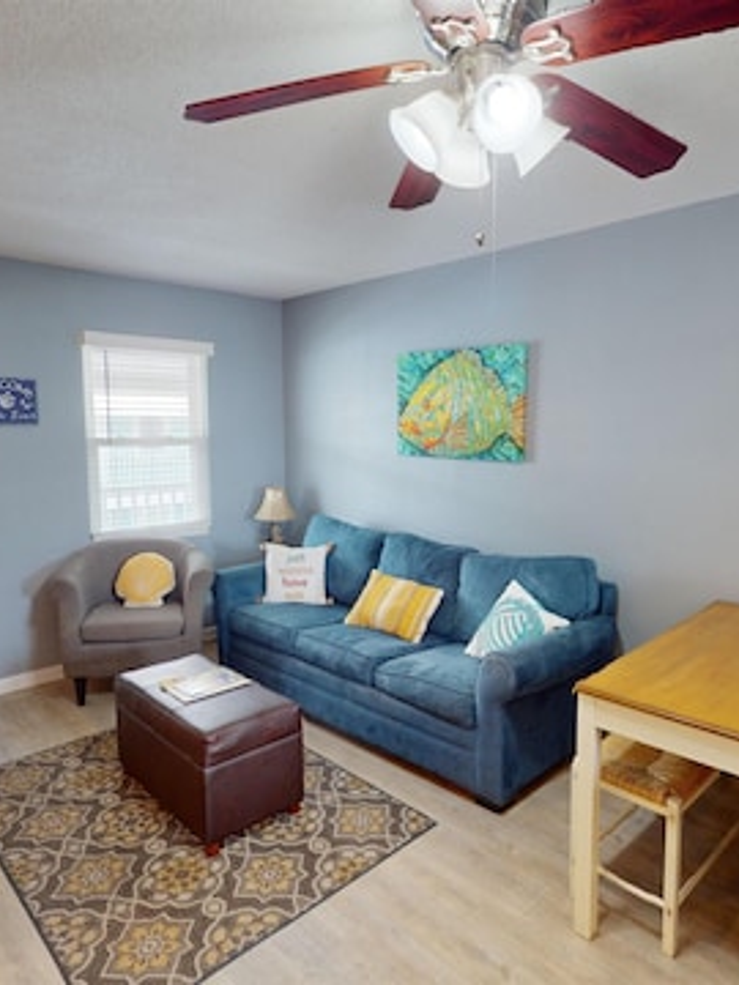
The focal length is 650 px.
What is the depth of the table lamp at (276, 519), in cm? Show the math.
Endpoints: (273, 486), (273, 544)
Real size ≈ 39.9 cm
Size in pixels = 544 − 486 = 58 px
Depth = focal length × real size ÷ size in pixels = 650 × 39.9 ÷ 58 = 447.2 cm
